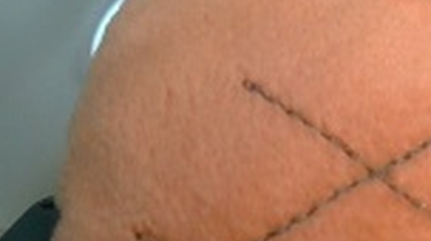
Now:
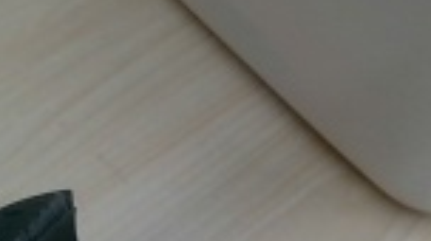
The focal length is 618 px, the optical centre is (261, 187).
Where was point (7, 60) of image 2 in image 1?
out of view
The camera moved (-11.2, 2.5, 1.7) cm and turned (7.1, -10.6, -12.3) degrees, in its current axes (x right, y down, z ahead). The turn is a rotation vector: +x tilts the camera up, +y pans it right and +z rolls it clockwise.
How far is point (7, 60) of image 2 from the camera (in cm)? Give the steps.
In image 1: out of view, so can't triangulate
Depth ≈ 28.3 cm
